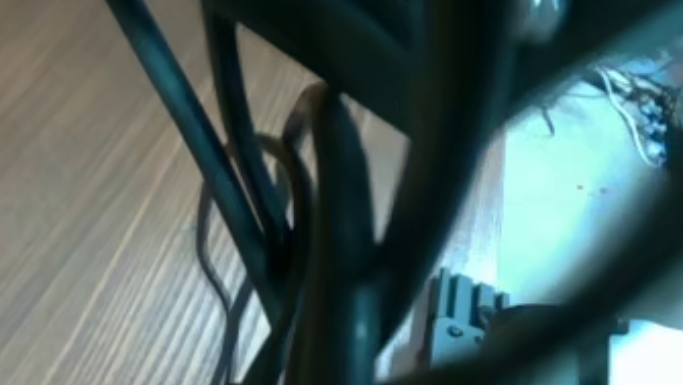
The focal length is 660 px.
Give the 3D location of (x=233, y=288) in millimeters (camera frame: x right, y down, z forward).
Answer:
(-76, 68, 462)

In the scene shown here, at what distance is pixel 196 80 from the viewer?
1.871ft

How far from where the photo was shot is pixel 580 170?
211.5cm

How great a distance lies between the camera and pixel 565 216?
1956 millimetres

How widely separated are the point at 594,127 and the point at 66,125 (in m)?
2.11

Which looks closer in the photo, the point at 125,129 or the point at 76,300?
the point at 76,300

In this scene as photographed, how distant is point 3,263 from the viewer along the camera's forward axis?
41.4 cm

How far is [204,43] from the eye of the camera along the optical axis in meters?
0.60

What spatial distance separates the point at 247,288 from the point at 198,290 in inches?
1.38

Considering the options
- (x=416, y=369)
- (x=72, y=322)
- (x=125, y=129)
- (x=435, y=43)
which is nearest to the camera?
(x=435, y=43)

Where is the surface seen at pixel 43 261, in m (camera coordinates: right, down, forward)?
(-0.194, 0.045, 0.424)

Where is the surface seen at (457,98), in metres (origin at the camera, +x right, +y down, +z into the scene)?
(0.012, -0.009, 0.067)

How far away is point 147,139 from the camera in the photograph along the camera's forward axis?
1.684ft

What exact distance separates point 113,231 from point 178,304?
0.07m

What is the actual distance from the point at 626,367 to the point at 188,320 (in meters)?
0.27

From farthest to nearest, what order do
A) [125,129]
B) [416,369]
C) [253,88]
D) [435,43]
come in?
[253,88]
[125,129]
[416,369]
[435,43]

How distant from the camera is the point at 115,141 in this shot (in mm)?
502

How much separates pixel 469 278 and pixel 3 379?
1.151ft

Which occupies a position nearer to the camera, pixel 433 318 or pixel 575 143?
pixel 433 318

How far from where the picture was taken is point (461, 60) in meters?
0.07

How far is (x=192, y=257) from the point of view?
1.527ft

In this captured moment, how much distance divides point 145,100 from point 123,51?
0.06m

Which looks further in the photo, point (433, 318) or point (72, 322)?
point (433, 318)
